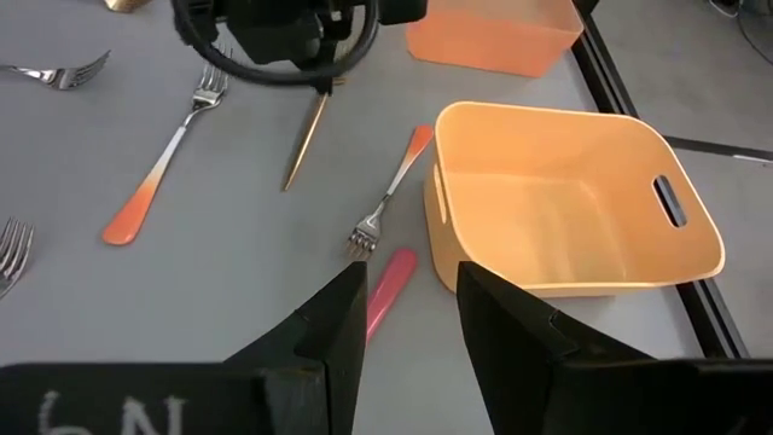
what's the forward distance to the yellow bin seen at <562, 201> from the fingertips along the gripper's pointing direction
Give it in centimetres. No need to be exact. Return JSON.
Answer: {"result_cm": 26}
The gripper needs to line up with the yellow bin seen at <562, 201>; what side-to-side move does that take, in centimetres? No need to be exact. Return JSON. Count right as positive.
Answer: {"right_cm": 15}
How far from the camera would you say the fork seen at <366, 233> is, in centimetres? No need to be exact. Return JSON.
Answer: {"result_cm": 31}
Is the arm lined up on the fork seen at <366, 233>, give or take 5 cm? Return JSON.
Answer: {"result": false}
